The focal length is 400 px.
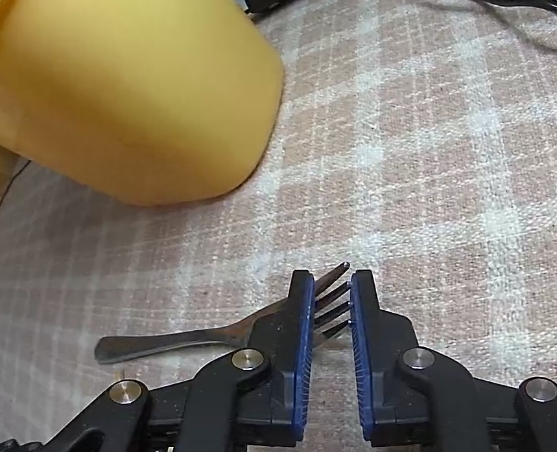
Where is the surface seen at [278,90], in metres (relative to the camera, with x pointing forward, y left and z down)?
(0.186, 0.001, -0.065)

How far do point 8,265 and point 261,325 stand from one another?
1.458 feet

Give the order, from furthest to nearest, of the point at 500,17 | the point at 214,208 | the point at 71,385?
the point at 71,385 > the point at 214,208 > the point at 500,17

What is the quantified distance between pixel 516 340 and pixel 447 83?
3.84 inches

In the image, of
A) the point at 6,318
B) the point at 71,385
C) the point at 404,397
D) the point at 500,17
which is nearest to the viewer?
the point at 404,397

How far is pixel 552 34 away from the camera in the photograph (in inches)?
4.43

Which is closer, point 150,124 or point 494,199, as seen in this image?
point 494,199

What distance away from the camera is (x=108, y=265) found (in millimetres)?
239

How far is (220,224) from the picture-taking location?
7.31 inches

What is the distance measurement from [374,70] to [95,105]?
116 mm

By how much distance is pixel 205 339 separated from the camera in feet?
0.546

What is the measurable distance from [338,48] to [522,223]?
0.125m

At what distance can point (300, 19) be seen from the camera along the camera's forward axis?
21.1 centimetres

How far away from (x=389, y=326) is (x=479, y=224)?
0.154 feet

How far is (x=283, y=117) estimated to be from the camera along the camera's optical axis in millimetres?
186

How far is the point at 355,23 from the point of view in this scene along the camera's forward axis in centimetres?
18.1

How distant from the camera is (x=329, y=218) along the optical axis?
149 millimetres

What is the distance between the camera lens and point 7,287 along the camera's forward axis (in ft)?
1.246

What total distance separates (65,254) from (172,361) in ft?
0.567

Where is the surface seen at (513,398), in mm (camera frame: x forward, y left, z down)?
(65, -46, 37)

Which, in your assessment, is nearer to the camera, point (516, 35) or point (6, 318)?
point (516, 35)

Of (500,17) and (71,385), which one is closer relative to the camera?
(500,17)

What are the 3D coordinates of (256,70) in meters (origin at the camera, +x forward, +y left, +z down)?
(0.173, 0.011, -0.071)
